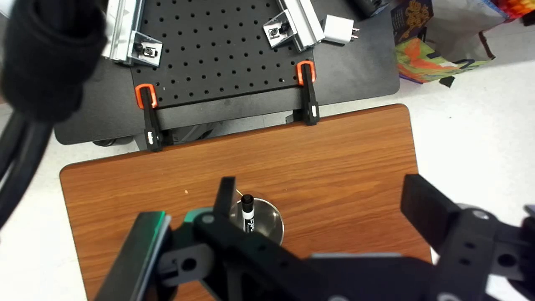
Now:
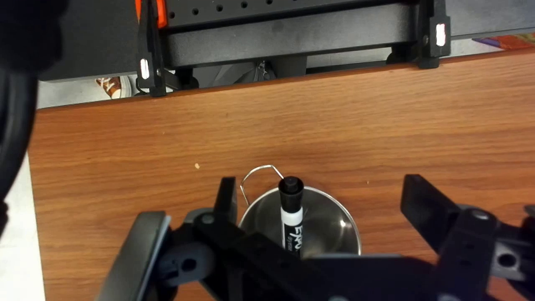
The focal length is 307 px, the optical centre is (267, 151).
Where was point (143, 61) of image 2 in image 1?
[149, 133]
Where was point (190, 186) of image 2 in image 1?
[182, 204]
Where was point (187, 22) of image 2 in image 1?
[171, 103]
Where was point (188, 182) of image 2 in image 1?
[181, 202]
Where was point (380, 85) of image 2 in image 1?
[287, 135]
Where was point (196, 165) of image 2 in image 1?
[185, 191]
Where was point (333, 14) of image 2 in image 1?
[259, 95]
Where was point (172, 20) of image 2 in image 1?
[160, 102]
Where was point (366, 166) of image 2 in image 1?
[285, 180]
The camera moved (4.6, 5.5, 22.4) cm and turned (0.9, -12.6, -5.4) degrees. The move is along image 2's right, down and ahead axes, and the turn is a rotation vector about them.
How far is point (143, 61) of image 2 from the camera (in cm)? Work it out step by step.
Match in image 1: (149, 133)
Lens distortion: small
Without the rotation = (149, 133) rotated by (-0.9, 12.6, 5.4) degrees = (223, 131)
Disparity in x = 223 − 143 = 80 px
Pixels from centre = 223 − 267 = -44 px
Depth = (focal length × move right − pixels from centre × move ahead) ÷ disparity = (307 × 4.6 − (-44) × 22.4) ÷ 80 = (1412.2 − (-985.6)) ÷ 80 = 2397.8 ÷ 80 = 30.0 cm
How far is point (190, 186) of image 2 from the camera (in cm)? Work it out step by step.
Match in image 1: (182, 204)
Lens distortion: small
Without the rotation = (182, 204) rotated by (-0.9, 12.6, 5.4) degrees = (247, 202)
Disparity in x = 247 − 190 = 57 px
Pixels from centre = 247 − 267 = -20 px
Depth = (focal length × move right − pixels from centre × move ahead) ÷ disparity = (307 × 4.6 − (-20) × 22.4) ÷ 57 = (1412.2 − (-448)) ÷ 57 = 1860.2 ÷ 57 = 32.6 cm
